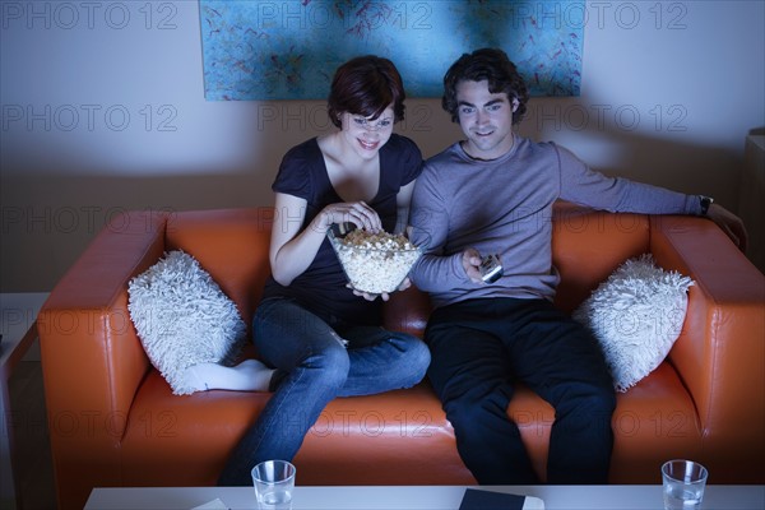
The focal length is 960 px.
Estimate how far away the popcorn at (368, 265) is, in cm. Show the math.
Endpoints: (335, 253), (421, 254)
Real size ≈ 18.7 cm
Apparent size = √((421 − 335)² + (254 − 253)²) = 86 px
Depth = focal length × real size ÷ apparent size = 960 × 18.7 ÷ 86 = 208.7 cm
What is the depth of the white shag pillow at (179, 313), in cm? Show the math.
Endpoints: (151, 265), (229, 365)
Real size ≈ 29.8 cm
Apparent size = √((229 − 151)² + (365 − 265)²) = 127 px
Depth = focal length × real size ÷ apparent size = 960 × 29.8 ÷ 127 = 225.3 cm
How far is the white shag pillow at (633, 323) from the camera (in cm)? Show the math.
Endpoints: (692, 279), (608, 363)
Real size ≈ 27.7 cm
Apparent size = √((692 − 608)² + (363 − 279)²) = 119 px
Depth = focal length × real size ÷ apparent size = 960 × 27.7 ÷ 119 = 223.5 cm
